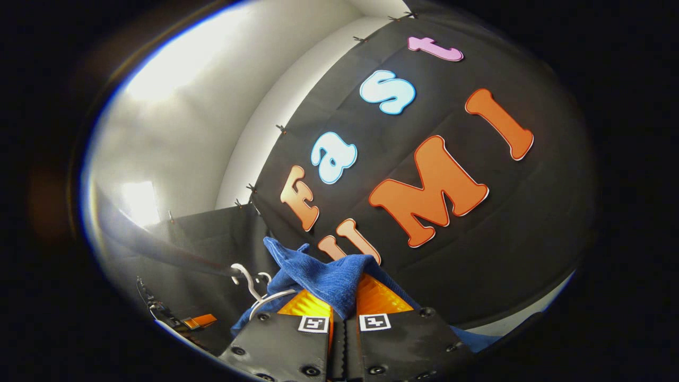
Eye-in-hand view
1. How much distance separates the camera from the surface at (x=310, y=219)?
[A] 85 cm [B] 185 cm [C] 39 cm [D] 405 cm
[A]
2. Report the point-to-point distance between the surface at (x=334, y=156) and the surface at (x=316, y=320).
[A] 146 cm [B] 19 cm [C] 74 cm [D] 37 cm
[C]
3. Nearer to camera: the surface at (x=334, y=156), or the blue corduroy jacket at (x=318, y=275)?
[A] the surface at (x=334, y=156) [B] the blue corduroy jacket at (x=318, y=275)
[B]
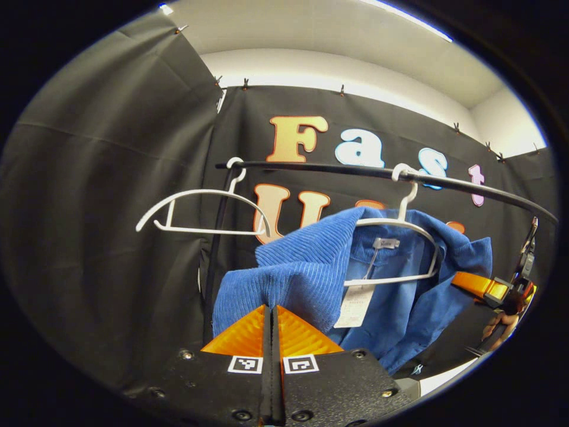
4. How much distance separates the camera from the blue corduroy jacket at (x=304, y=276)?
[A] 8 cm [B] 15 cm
[B]
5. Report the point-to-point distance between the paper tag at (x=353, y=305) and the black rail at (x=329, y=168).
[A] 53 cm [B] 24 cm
[B]
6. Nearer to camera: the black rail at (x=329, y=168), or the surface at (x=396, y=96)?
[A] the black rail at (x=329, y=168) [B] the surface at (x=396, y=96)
[A]
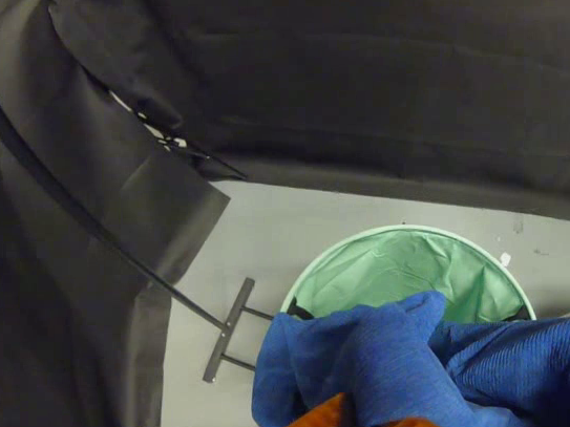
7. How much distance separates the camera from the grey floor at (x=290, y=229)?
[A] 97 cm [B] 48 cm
[A]
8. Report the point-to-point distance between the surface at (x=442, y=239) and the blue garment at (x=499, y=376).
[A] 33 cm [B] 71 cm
[A]
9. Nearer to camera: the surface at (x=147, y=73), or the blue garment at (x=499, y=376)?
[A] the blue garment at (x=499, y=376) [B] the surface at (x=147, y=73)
[A]
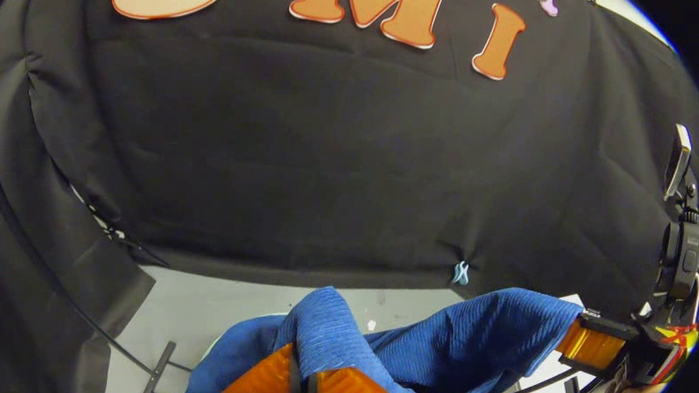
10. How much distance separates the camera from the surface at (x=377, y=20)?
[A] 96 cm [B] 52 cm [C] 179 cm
[B]
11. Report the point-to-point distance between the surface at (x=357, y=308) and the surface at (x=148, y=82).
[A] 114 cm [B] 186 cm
[A]
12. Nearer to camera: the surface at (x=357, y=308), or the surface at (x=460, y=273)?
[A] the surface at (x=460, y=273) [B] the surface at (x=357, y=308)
[B]
